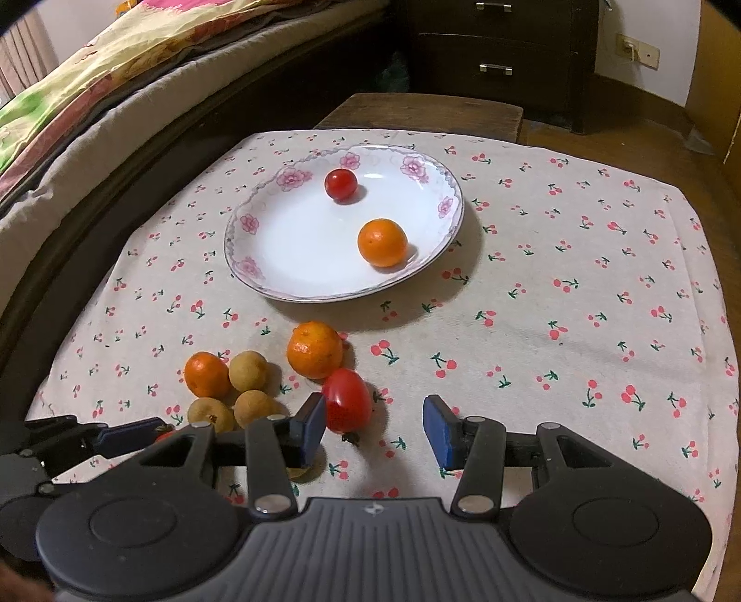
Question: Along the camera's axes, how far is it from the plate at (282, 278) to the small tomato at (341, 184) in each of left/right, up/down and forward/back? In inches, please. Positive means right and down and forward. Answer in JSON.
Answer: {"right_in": 1.6, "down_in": -3.3, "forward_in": 1.2}

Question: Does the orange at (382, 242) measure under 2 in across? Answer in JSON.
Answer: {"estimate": true}

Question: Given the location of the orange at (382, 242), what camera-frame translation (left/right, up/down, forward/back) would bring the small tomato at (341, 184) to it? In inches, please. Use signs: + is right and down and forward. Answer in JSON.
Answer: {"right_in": 1.3, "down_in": 2.6, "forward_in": -2.3}

